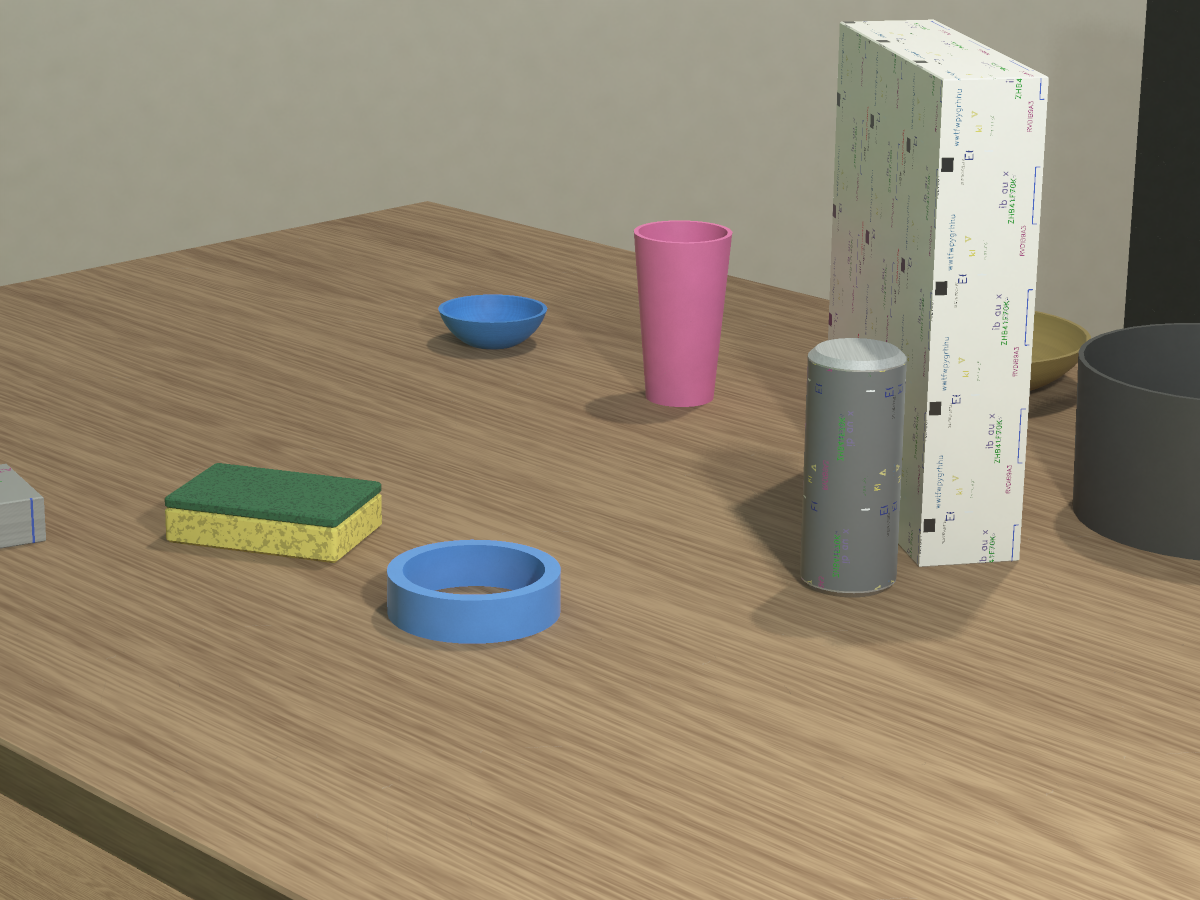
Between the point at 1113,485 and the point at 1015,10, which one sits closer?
the point at 1113,485

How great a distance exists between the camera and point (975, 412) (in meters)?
1.517

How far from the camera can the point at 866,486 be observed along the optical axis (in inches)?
57.87

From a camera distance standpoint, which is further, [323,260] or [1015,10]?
[1015,10]

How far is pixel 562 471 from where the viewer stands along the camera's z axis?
1695 mm

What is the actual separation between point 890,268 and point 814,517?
0.546 ft

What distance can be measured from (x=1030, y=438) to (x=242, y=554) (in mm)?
532

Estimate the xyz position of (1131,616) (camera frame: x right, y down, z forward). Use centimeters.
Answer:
(28.5, 8.9, 147.1)

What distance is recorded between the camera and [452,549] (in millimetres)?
1495

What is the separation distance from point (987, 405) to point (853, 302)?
0.149m

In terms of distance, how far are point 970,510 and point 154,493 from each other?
0.488 meters

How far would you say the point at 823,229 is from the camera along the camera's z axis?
15.498 ft

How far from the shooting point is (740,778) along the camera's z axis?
4.165 ft

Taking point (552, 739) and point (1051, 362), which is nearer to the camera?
point (552, 739)

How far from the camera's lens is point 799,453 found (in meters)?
1.734

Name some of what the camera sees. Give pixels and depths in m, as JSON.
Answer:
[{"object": "bowl", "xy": [492, 319], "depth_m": 1.995}, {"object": "sponge", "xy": [273, 512], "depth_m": 1.536}]

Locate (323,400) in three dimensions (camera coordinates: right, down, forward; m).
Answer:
(-0.185, -0.033, 1.833)

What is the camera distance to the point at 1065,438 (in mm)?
1770
